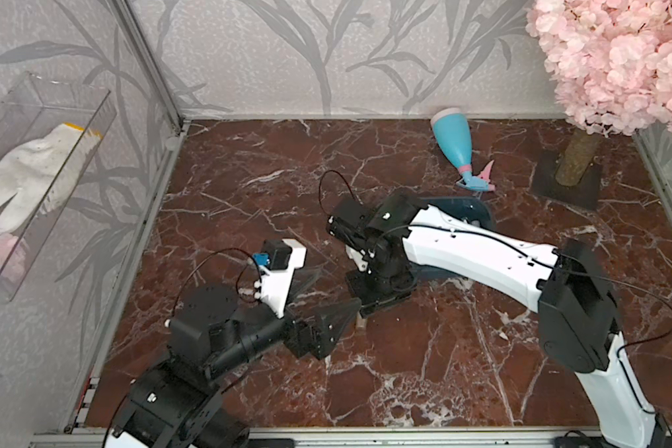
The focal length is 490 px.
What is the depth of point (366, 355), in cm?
86.3
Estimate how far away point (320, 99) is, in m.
1.236
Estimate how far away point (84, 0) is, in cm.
91.5
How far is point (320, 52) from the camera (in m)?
1.129
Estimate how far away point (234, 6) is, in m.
1.032
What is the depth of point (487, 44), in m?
1.117
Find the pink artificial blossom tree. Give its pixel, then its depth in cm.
(634, 23), 71.6 cm
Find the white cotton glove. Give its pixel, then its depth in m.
(29, 178), 0.689 m
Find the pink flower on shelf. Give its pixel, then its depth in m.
(5, 260), 0.568 m
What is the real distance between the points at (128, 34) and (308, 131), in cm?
44.3
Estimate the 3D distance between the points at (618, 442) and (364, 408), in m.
0.384
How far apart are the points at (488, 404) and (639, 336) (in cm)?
31.1
